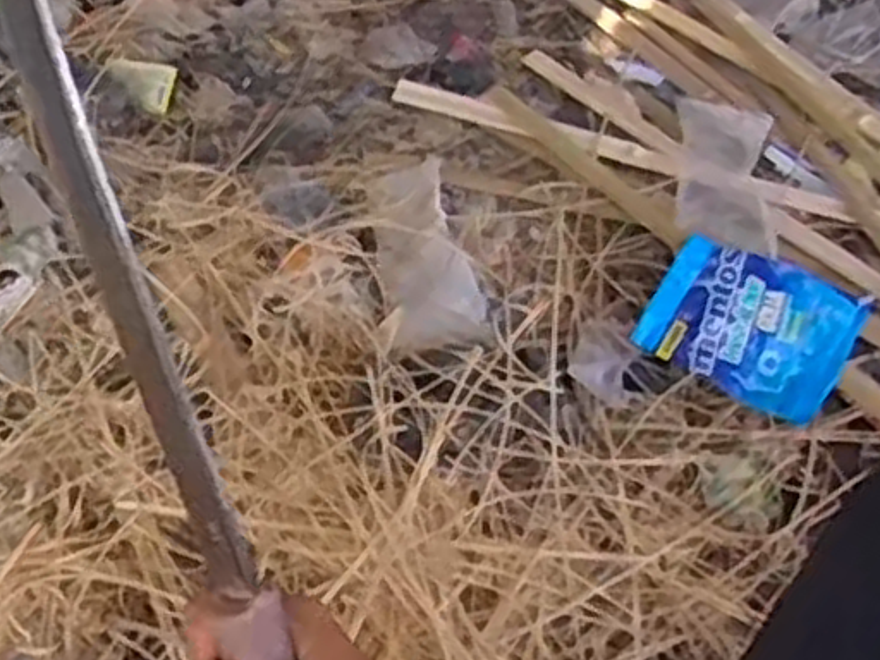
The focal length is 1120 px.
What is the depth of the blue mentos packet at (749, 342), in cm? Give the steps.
Endpoints: (661, 280), (844, 369)
Physical size ≈ 20.4 cm
Size in the image = √((844 − 661)² + (369 − 280)²) = 203 px
Distance from the camera = focal length × physical size ÷ size in the image = 1120 × 20.4 ÷ 203 = 112.6 cm
